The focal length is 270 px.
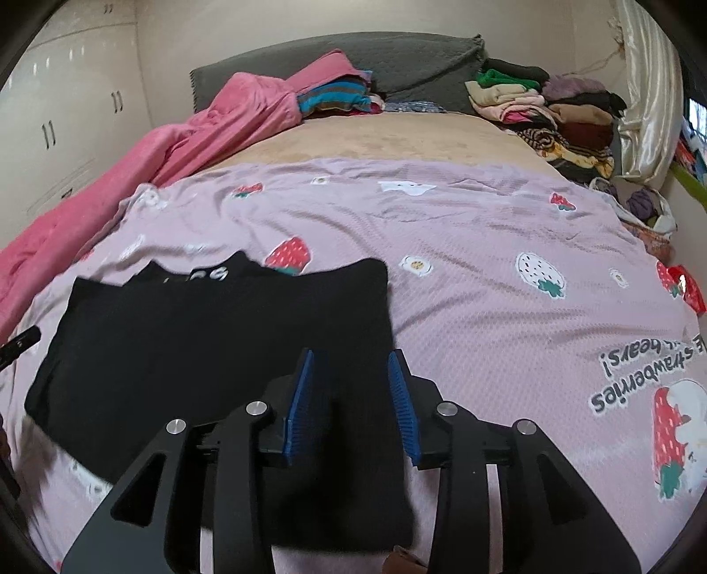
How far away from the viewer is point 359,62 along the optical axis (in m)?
1.314

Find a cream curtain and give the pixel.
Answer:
(645, 88)

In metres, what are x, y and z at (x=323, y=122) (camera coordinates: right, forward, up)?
(-0.139, 1.154, 0.830)

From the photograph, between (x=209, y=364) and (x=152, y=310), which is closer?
(x=209, y=364)

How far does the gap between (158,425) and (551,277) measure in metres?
0.395

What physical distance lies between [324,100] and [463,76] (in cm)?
96.3

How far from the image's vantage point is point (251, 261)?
0.272m

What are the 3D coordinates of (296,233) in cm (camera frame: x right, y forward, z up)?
(-6.8, 33.0, 7.1)

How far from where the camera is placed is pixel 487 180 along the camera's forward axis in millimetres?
424

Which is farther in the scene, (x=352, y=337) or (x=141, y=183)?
(x=141, y=183)

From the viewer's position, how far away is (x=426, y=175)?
43.8cm

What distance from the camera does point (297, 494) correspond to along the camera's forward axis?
0.113 meters

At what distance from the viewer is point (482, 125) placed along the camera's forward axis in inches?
40.18

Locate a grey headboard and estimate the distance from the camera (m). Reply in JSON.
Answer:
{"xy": [354, 58], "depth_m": 1.300}

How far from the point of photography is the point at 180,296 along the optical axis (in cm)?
24.1

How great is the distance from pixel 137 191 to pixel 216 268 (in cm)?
54.3

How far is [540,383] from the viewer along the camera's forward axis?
0.523 feet

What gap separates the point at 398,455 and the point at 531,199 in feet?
1.487

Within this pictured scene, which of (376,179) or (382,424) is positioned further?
(376,179)
